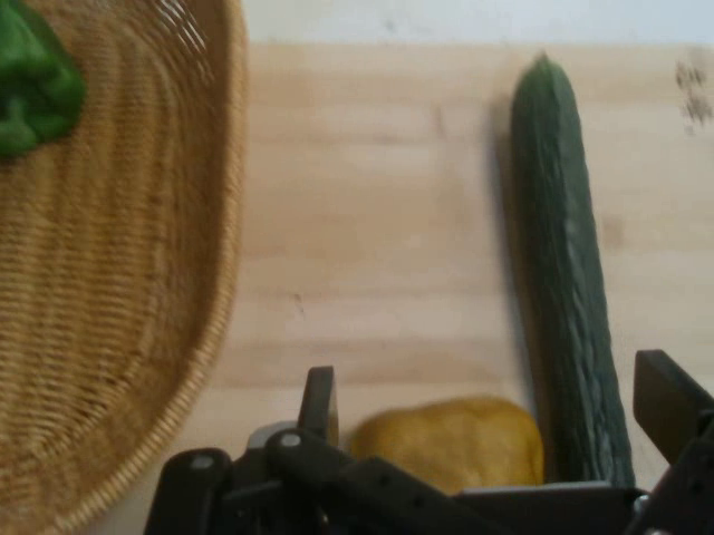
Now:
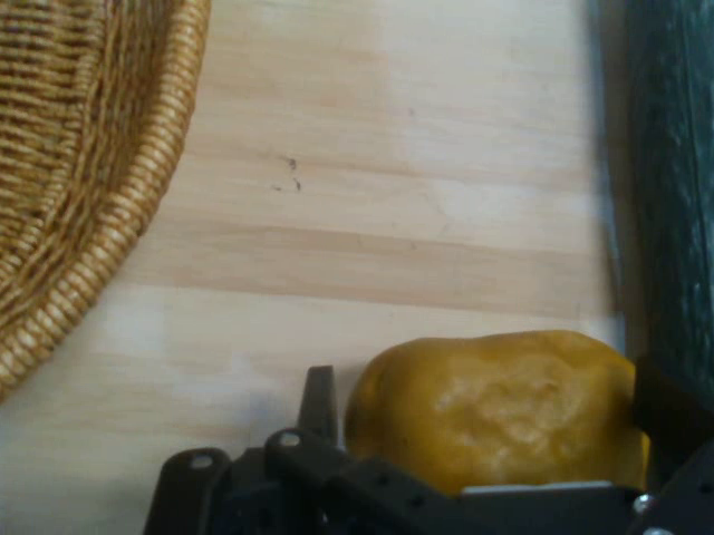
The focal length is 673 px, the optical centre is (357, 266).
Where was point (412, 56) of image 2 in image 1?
[371, 215]
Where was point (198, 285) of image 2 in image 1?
[243, 387]
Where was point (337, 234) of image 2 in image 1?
[331, 342]
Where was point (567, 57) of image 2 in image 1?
[476, 202]
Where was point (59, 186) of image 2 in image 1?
[149, 336]
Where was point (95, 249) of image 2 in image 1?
[191, 382]
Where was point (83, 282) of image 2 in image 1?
[186, 401]
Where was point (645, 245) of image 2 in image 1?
[538, 329]
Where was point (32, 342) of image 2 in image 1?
[163, 438]
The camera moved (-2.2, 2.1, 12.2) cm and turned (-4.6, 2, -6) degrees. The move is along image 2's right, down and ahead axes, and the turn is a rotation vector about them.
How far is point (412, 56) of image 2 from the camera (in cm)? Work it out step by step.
Match in image 1: (371, 215)
Lens distortion: small
Without the rotation = (371, 215) rotated by (4.6, -2, 6) degrees = (356, 161)
Parallax in y = 161 - 56 = 105 px
Pixels from centre = 161 - 266 = -105 px
Depth = (focal length × move down - pixels from centre × move ahead) / parallax = (673 × 2.1 - (-105) × 12.2) / 105 = (1413.3 - (-1281)) / 105 = 2694.3 / 105 = 25.7 cm
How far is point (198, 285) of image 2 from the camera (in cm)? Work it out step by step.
Match in image 1: (243, 387)
Lens distortion: small
Without the rotation = (243, 387) rotated by (4.6, -2, 6) degrees = (211, 319)
Parallax in y = 319 - 285 = 34 px
Pixels from centre = 319 - 266 = 53 px
Depth = (focal length × move down - pixels from centre × move ahead) / parallax = (673 × 2.1 - 53 × 12.2) / 34 = (1413.3 - 646.6) / 34 = 766.7 / 34 = 22.6 cm
